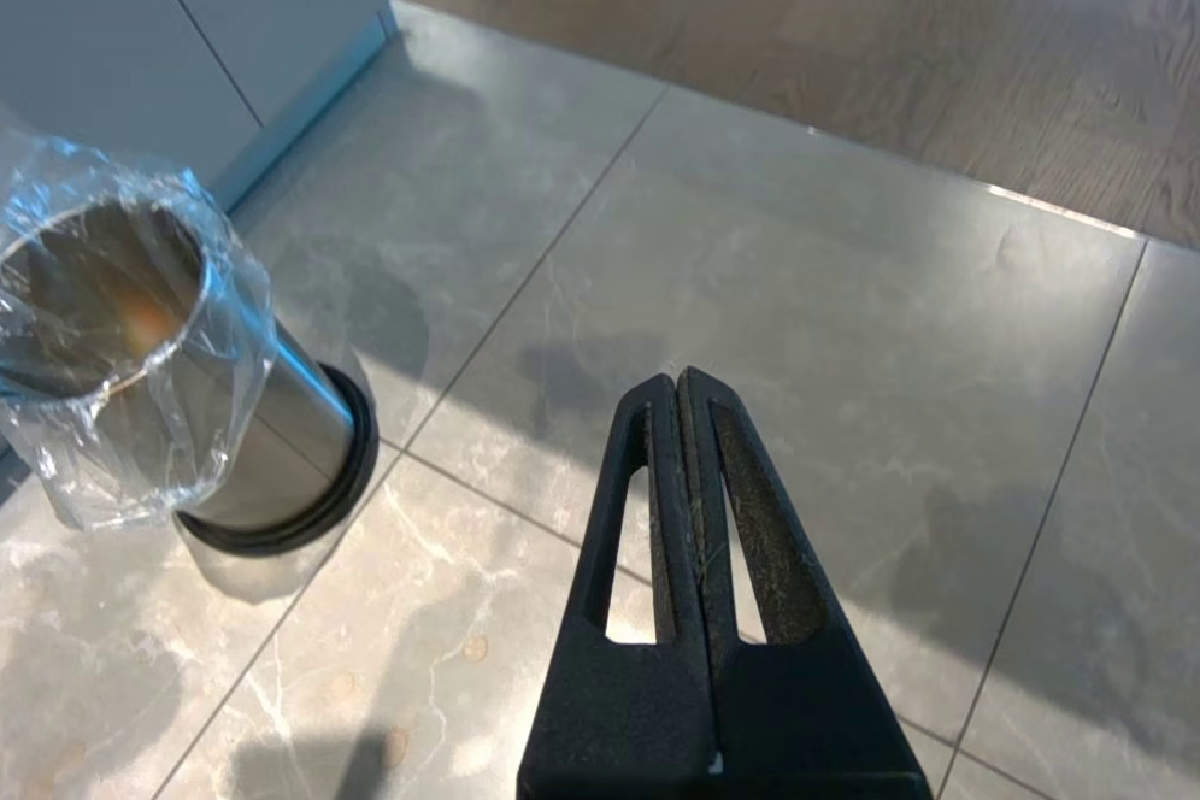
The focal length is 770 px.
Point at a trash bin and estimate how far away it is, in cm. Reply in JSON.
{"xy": [170, 410], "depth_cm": 55.4}
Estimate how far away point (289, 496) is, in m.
0.731
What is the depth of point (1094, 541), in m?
0.694
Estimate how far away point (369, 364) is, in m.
0.855
